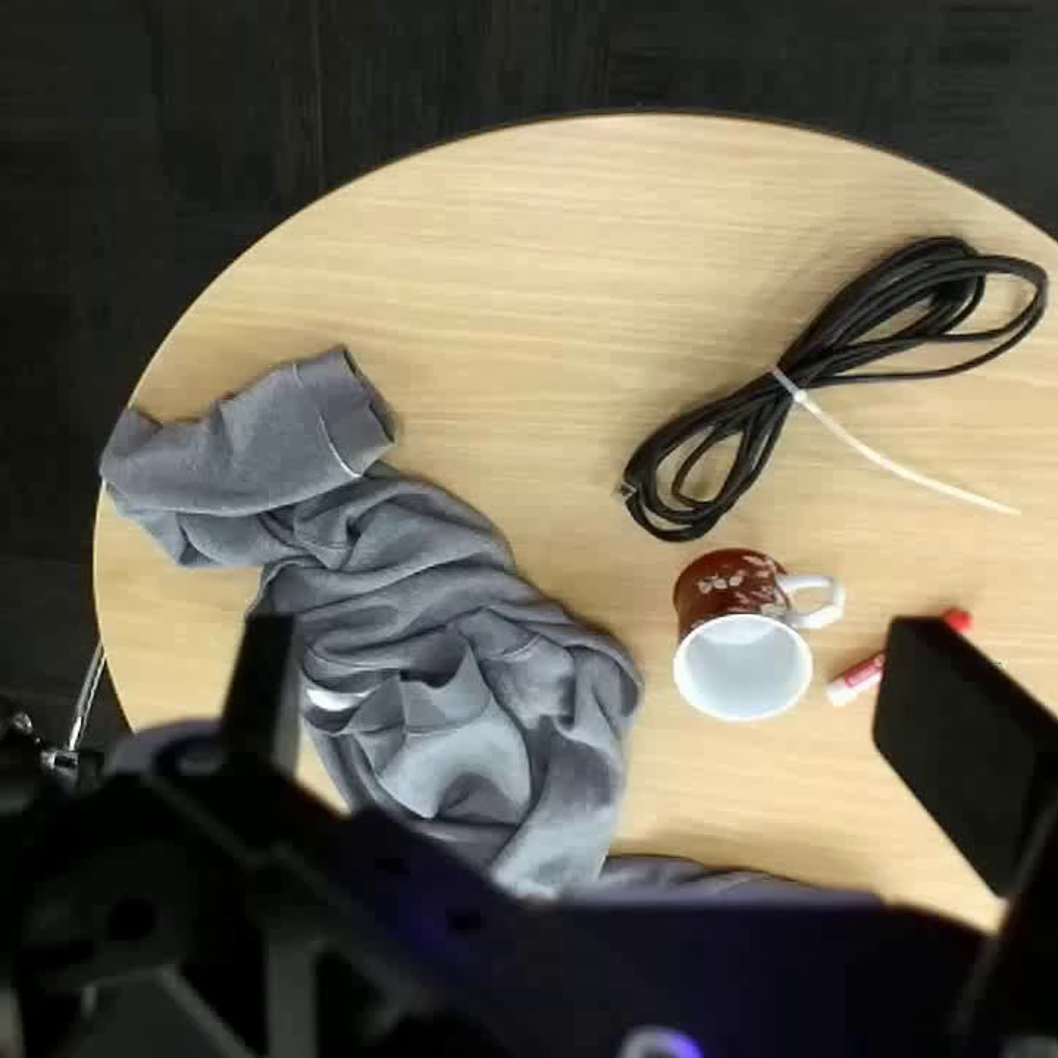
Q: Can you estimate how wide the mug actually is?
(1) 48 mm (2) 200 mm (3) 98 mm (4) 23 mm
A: (3)
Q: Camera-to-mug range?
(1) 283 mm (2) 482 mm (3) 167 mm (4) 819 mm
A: (4)
